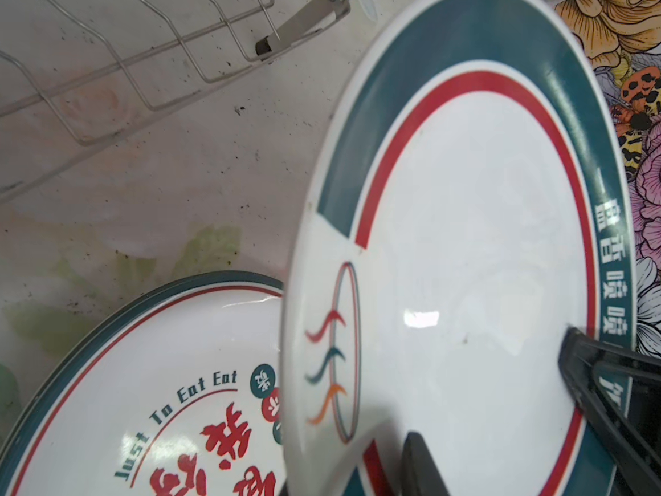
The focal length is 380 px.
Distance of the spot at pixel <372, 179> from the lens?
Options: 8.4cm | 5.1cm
8.4cm
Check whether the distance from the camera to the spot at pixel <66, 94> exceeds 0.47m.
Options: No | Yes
No
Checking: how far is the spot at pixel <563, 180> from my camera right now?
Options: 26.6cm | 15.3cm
15.3cm
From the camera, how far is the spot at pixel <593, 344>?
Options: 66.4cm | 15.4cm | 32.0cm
15.4cm
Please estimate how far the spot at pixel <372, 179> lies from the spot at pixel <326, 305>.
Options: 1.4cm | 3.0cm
3.0cm
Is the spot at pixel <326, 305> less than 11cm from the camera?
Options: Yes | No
Yes
